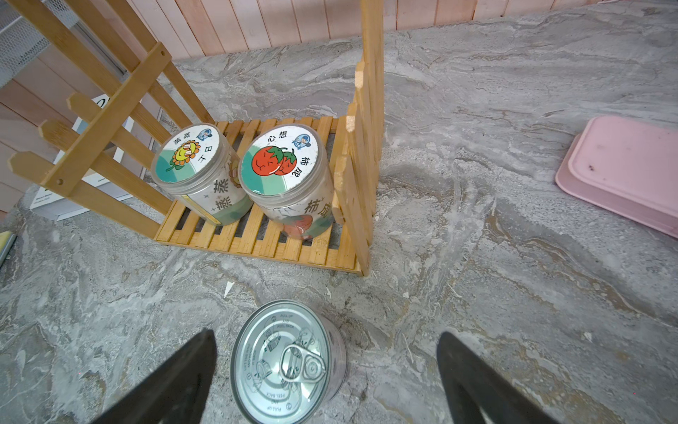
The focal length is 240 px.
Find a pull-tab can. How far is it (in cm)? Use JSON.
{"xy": [288, 357], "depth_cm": 16.9}
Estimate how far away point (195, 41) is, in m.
0.62
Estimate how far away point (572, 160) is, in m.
0.24
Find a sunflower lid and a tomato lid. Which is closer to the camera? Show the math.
Sunflower lid: at (187, 153), depth ≈ 25.3 cm
Tomato lid: at (281, 156), depth ≈ 22.1 cm
Compare the depths: 22.1 < 25.3
Closer: tomato lid
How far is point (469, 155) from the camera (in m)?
0.30
